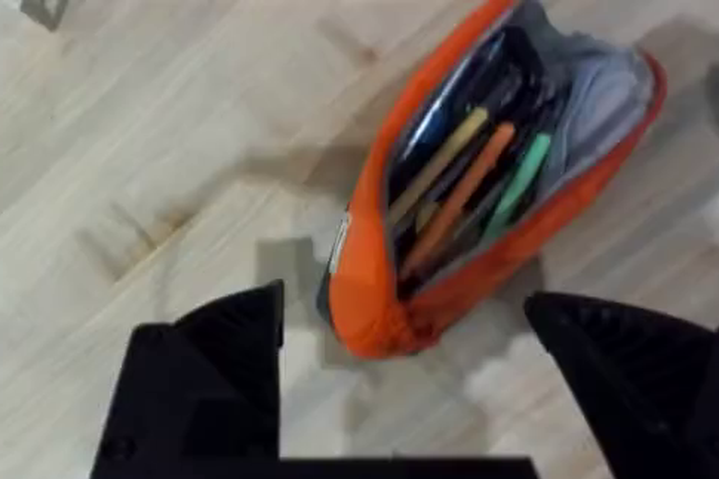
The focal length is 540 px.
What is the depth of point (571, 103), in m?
0.31
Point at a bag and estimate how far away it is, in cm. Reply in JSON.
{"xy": [500, 150], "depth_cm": 32.3}
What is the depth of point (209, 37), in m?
0.37
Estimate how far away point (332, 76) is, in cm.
36.2
